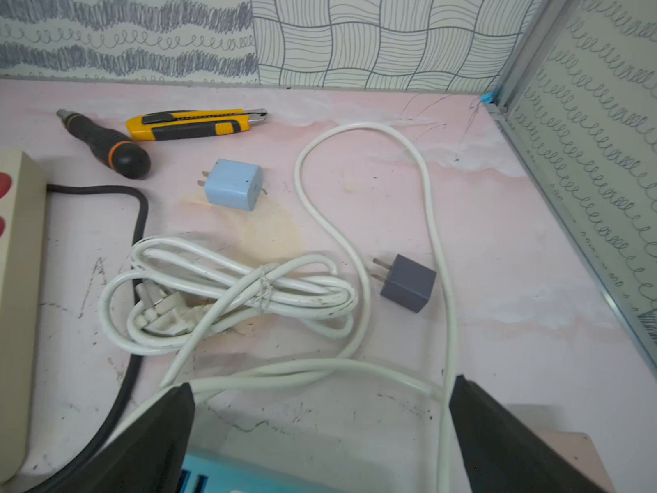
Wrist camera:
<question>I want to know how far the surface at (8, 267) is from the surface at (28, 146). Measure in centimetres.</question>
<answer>Around 19.5 cm</answer>
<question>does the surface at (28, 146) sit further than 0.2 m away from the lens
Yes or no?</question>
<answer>Yes</answer>
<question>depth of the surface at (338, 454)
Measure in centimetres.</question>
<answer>Around 17.8 cm</answer>
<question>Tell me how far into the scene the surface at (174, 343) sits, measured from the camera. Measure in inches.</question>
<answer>Around 7.2 in</answer>
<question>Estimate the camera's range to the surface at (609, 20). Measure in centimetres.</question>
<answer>Around 32.6 cm</answer>
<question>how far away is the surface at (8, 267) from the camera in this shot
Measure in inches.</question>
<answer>Around 7.2 in</answer>
